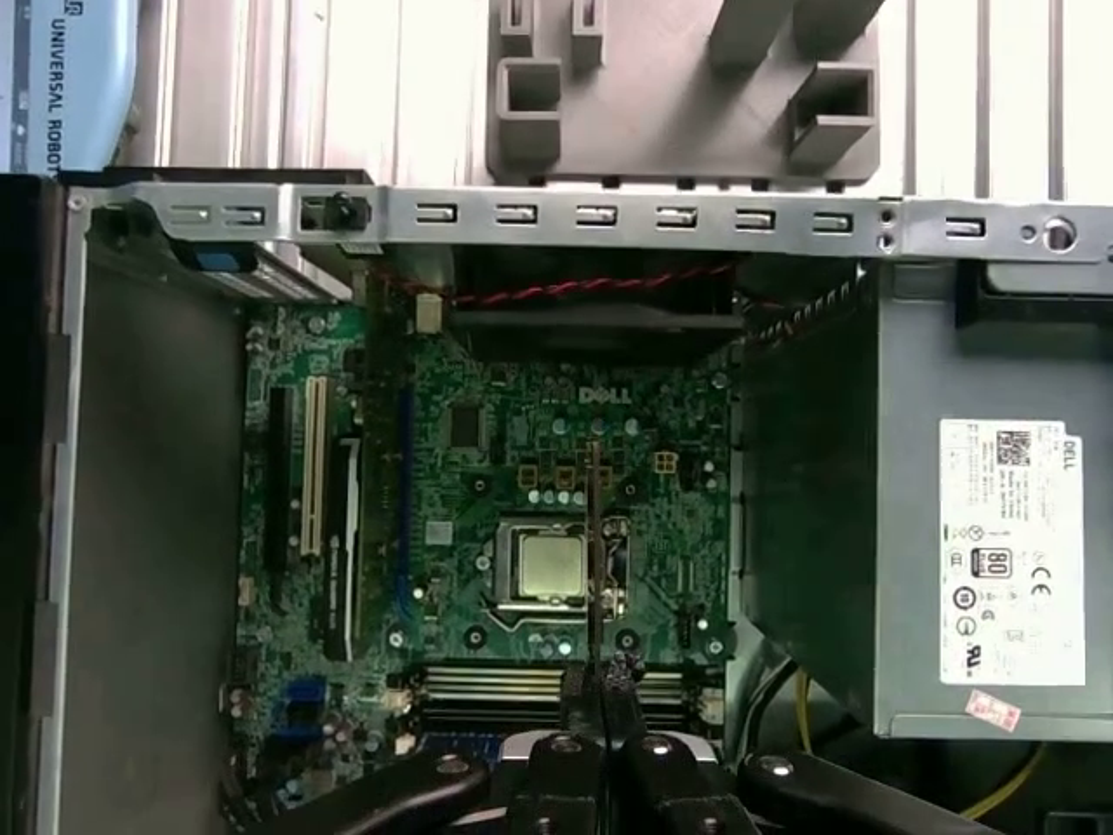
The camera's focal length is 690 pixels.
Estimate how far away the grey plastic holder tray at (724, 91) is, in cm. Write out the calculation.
Physical span ≈ 18.3 cm
Edge pixels: (489, 92), (875, 92)
Span in pixels = 875 - 489 = 386 px
Depth = focal length × physical span / span in pixels = 690 × 18.3 / 386 = 32.7 cm
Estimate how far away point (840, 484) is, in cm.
22.9
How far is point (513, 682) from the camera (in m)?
0.34
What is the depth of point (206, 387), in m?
0.31
